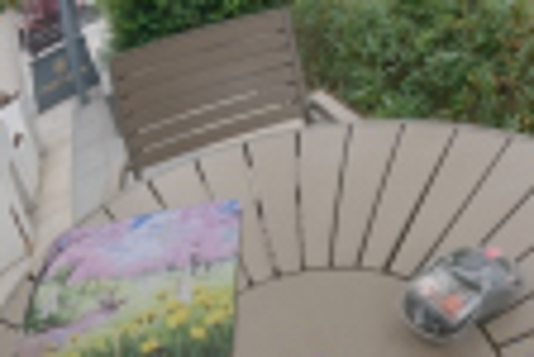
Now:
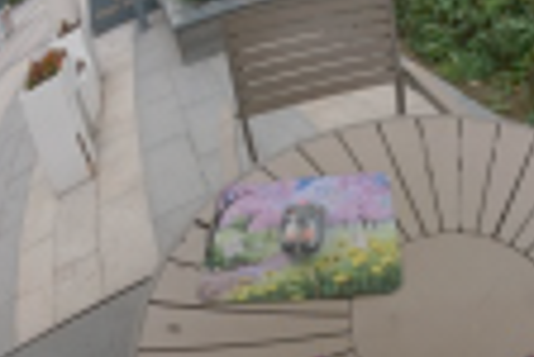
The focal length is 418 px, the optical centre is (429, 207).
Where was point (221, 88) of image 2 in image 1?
hidden
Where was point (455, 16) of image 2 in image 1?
[385, 58]
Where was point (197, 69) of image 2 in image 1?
hidden
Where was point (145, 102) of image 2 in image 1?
[79, 176]
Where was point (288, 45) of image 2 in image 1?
[179, 83]
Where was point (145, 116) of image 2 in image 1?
[78, 190]
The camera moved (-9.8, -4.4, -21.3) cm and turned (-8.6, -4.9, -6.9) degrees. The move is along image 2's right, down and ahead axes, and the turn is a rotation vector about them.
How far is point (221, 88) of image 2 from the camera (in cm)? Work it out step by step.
In image 1: hidden, so can't triangulate
Estimated depth ≈ 231.0 cm
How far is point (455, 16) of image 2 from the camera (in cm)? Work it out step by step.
In image 1: (385, 58)
Lens distortion: too large to triangulate
Estimated depth ≈ 241.0 cm
